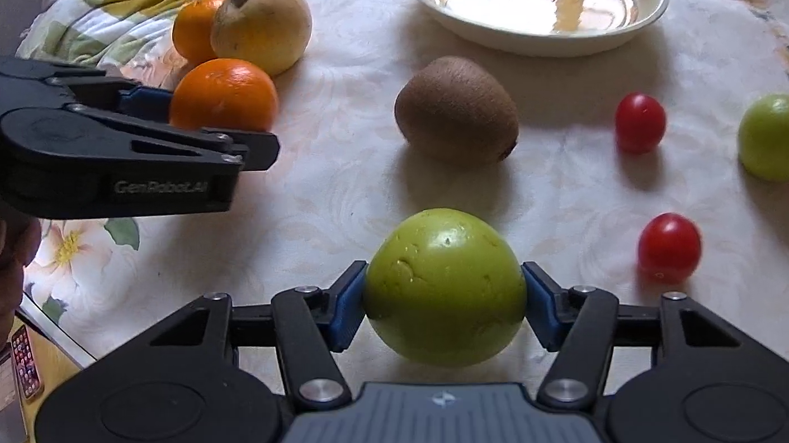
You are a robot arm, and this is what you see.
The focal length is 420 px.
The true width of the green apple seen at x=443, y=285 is 4.6 centimetres.
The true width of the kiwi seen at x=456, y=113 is 5.7 centimetres.
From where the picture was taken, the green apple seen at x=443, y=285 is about 10.6 centimetres away.
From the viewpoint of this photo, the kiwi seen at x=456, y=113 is 18.5 centimetres away.
